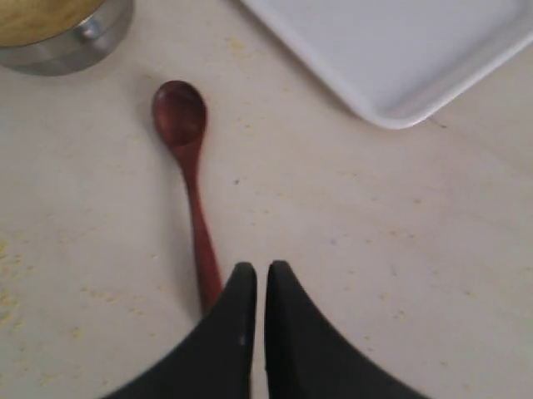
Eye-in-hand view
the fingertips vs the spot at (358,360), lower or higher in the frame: Higher.
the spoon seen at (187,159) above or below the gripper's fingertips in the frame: Above.
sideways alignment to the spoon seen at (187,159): Left 5 centimeters.
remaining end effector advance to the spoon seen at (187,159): 18 centimeters.
